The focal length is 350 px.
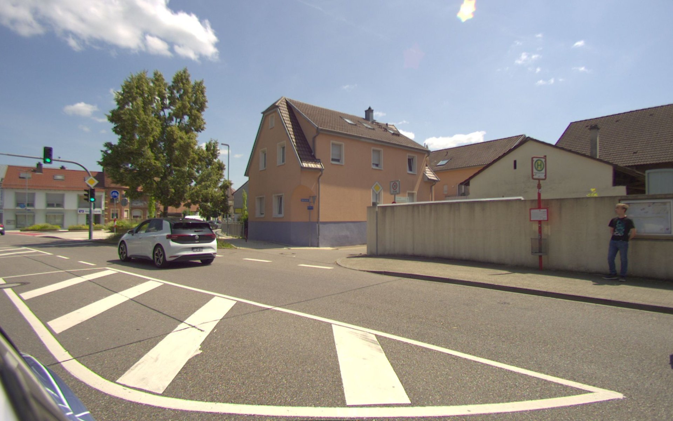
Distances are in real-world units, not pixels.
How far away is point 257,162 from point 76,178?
1899 inches

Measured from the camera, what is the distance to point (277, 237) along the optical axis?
22.6 meters

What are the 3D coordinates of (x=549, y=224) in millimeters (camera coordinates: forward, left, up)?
(9594, -5986, -413)

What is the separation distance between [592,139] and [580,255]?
967 inches

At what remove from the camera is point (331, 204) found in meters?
21.9

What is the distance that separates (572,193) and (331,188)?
12.6 meters

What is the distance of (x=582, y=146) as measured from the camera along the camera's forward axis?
1083 inches

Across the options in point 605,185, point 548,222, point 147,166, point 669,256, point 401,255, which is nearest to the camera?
point 669,256

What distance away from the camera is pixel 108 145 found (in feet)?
71.7

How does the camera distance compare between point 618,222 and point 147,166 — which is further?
point 147,166

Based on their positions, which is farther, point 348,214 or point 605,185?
point 348,214

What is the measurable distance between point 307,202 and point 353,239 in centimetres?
419

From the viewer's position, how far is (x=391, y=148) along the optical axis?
82.6 feet

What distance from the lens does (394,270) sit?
10072 millimetres

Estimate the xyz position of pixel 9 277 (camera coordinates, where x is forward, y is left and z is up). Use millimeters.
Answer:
(9277, 8523, -1749)

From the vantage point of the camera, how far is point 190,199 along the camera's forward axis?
21458mm

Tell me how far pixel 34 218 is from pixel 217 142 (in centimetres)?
4519

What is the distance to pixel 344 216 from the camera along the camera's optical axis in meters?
22.5

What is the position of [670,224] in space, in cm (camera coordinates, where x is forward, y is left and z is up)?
(784, -760, -33)

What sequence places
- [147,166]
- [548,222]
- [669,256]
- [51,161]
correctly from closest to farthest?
[669,256] → [548,222] → [147,166] → [51,161]

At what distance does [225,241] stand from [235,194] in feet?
193

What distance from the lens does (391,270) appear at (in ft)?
33.6

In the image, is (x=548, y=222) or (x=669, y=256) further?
(x=548, y=222)
